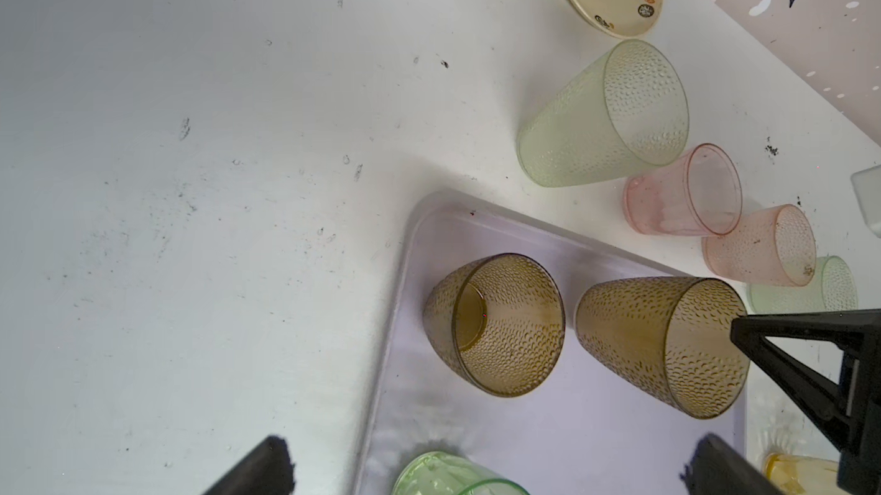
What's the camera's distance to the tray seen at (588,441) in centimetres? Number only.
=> 34
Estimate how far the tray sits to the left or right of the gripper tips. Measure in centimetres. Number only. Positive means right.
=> +8
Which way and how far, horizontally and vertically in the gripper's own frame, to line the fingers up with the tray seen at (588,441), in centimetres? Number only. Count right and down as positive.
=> +8, +22
